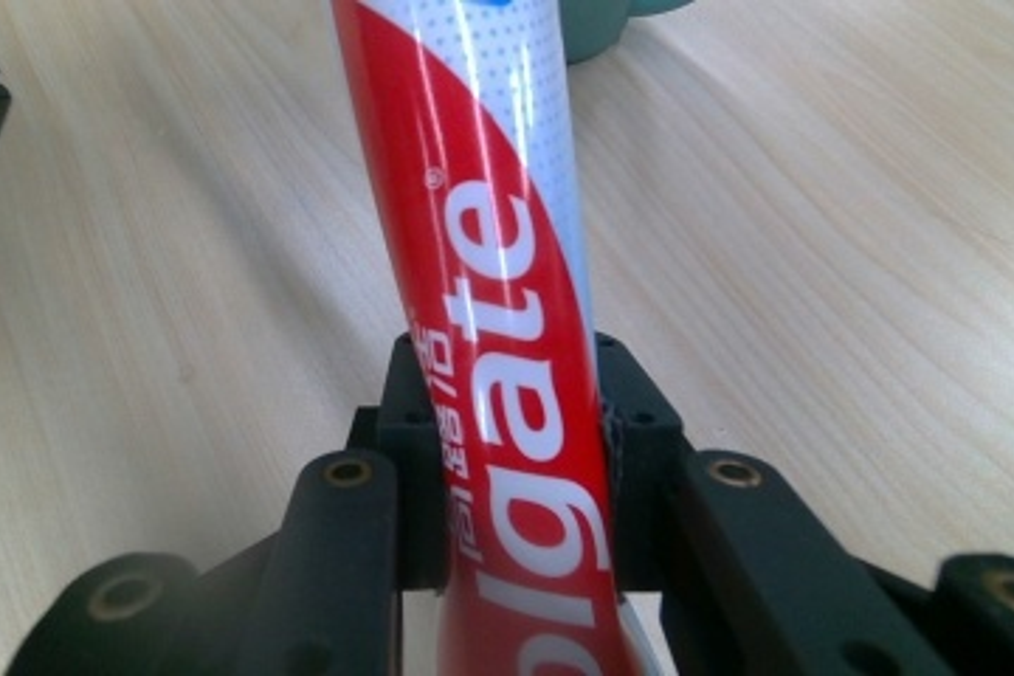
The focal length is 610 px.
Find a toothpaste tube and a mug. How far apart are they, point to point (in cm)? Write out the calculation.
Toothpaste tube: pixel (457, 77), depth: about 6.8 cm
Mug: pixel (598, 35), depth: about 23.6 cm
Difference across the image: about 10.5 cm
Depth difference = 23.6 - 6.8 = 16.8 cm
Distance = sqrt(difference across the image^2 + depth difference^2) = sqrt(10.5^2 + 16.8^2) = 19.8 cm
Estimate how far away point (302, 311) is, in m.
0.199
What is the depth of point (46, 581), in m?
0.163
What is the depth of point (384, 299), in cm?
20.1
